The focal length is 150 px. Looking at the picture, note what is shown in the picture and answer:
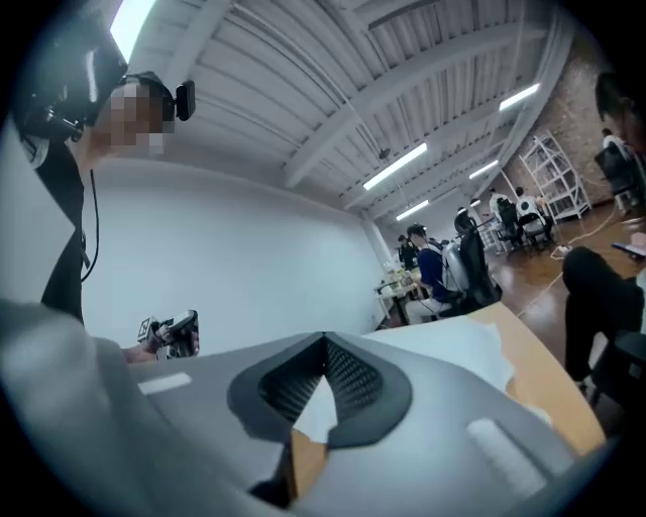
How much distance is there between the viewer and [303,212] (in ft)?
7.956

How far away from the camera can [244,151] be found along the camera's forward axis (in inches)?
62.34

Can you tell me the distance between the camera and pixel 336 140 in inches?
63.77

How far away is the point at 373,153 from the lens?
2.457 m

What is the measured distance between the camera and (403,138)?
7.277ft

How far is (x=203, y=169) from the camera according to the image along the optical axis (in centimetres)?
117.9

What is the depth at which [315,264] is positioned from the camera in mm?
2098

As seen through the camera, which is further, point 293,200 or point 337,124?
point 293,200

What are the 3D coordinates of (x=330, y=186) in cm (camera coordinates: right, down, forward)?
(14.7, -150.3, 301.3)

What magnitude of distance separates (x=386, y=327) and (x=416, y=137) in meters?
3.773

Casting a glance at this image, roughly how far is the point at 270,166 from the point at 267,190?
430 mm

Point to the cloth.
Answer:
[445, 348]

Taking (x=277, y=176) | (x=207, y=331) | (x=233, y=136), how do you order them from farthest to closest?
(x=277, y=176) > (x=233, y=136) > (x=207, y=331)

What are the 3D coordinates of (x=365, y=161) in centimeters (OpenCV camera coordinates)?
(82.2, -188.0, 260.1)

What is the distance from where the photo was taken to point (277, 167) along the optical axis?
205.0 cm

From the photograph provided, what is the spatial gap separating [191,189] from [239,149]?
0.820 metres

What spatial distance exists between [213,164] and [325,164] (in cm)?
173.4
